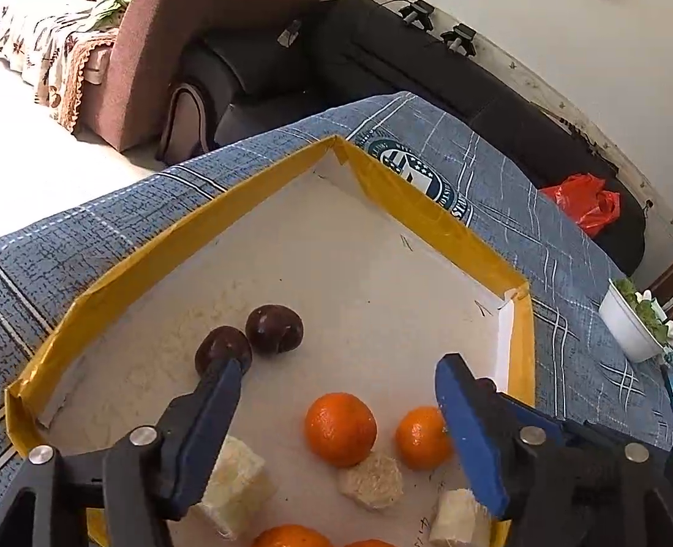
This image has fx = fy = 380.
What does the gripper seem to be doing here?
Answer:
It seems to be reaching into a shallow box to pick up one of the items inside.
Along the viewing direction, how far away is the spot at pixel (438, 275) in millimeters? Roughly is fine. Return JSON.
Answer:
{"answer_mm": 323}
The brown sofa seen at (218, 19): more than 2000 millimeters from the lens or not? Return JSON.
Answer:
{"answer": false}
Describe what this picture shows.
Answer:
A two-fingered gripper is held over a shallow white box with yellow-taped edges that holds orange fruits, dark round fruits and pale chunks, on a table with a blue patterned cloth in a room with a dark sofa.
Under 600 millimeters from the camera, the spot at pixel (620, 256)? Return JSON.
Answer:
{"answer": false}
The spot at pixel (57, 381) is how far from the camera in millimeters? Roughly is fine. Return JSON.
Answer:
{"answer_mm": 113}
